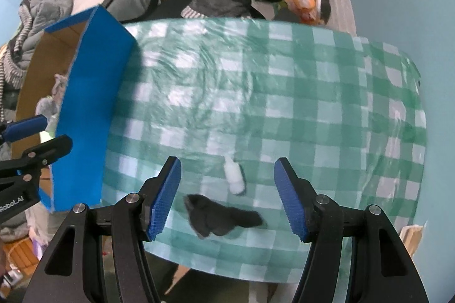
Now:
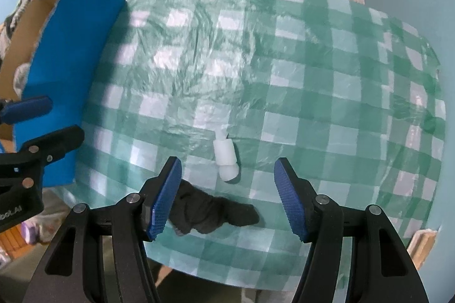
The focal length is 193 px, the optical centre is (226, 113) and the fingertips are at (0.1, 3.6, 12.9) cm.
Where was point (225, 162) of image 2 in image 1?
[234, 180]
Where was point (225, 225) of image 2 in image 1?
[236, 228]
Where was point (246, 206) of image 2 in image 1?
[251, 212]
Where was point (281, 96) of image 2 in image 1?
[275, 125]
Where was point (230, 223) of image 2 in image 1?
[240, 226]
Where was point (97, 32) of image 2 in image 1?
[114, 71]
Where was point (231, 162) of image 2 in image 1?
[238, 179]
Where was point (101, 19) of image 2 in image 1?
[116, 59]
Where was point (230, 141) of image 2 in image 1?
[237, 163]
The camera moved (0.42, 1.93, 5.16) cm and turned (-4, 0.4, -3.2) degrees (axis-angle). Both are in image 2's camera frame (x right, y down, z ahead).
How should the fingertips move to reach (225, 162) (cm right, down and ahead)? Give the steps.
Same point in image 1: (234, 180)
Lens distortion: small
With the camera's turn undone = (234, 180) rotated by (4, -0.4, 3.2) degrees = (229, 166)
Disparity in x = 229 − 225 = 4 px, too small to triangulate
Depth by eye ≈ 17.2 cm
Right of the camera = (x − centre x) × depth ÷ focal length = (225 − 226) × 17.2 ÷ 193 = -0.1 cm
Down from the camera = (y − centre y) × depth ÷ focal length = (162 − 113) × 17.2 ÷ 193 = 4.4 cm
From the fingertips = (right, down, depth) − fingertips = (-0.1, 4.4, 17.2) − (0.1, 3.6, 12.9) = (-0.2, 0.8, 4.3) cm
Is that point where the fingertips would close? no
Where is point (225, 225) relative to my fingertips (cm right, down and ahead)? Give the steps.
Same point in image 1: (236, 228)
Lens distortion: too large to triangulate
Depth by eye ≈ 17.5 cm
Right of the camera ≈ -0.1 cm
Down from the camera ≈ 11.5 cm
From the fingertips = (right, down, depth) − fingertips = (-0.1, 11.5, 17.5) − (0.1, 3.6, 12.9) = (-0.2, 7.9, 4.6) cm
Is that point where the fingertips would close? no
